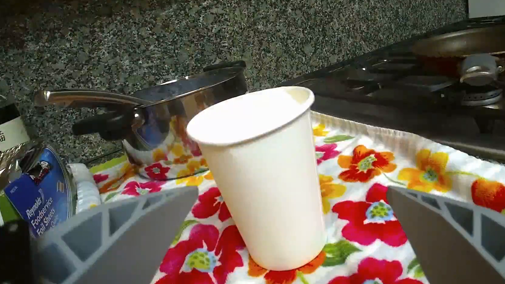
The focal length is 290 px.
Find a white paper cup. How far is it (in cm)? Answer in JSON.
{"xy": [255, 138], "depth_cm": 14.8}
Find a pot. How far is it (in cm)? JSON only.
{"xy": [473, 56], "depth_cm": 31.6}
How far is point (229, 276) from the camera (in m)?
0.192
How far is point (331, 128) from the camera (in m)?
0.400
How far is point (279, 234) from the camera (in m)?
0.177
